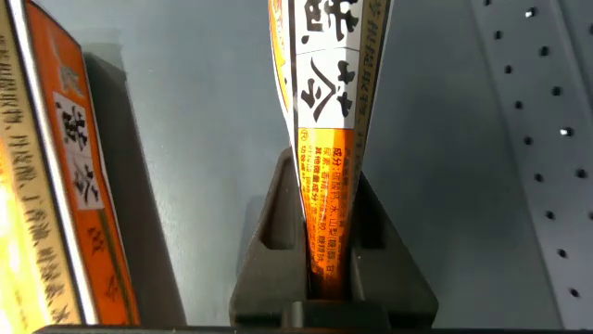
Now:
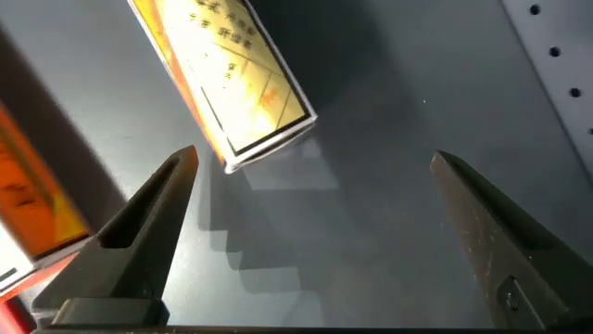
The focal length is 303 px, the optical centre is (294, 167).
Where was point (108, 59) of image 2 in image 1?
[216, 223]
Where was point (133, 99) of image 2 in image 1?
[225, 265]
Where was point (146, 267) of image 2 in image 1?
on the gripper
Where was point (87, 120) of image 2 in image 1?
[180, 274]
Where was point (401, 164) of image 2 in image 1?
out of view
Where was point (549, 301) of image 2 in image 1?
on the gripper
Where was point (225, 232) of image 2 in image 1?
out of view
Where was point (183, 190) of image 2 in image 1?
on the gripper
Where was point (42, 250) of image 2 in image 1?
on the gripper
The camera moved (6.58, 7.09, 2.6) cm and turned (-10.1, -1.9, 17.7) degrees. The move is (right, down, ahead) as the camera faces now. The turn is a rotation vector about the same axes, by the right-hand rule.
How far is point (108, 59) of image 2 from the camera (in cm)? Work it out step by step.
Same point in image 1: (216, 223)
Lens distortion: small
Corrected for the turn = (216, 223) rotated by (10.1, 1.9, -17.7) degrees = (240, 188)
Disparity in x = 240 - 108 = 132 px
Pixels from centre = 240 - 294 = -54 px
Depth = (focal length * move right - pixels from centre * move ahead) / disparity = (303 * 6.58 - (-54) * 2.6) / 132 = (1993.74 - (-140.4)) / 132 = 2134.14 / 132 = 16.2 cm
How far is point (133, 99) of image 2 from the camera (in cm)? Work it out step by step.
Same point in image 1: (225, 265)
Lens distortion: small
Corrected for the turn = (225, 265) rotated by (10.1, 1.9, -17.7) degrees = (262, 223)
Disparity in x = 262 - 133 = 129 px
Pixels from centre = 262 - 294 = -32 px
Depth = (focal length * move right - pixels from centre * move ahead) / disparity = (303 * 6.58 - (-32) * 2.6) / 129 = (1993.74 - (-83.2)) / 129 = 2076.94 / 129 = 16.1 cm
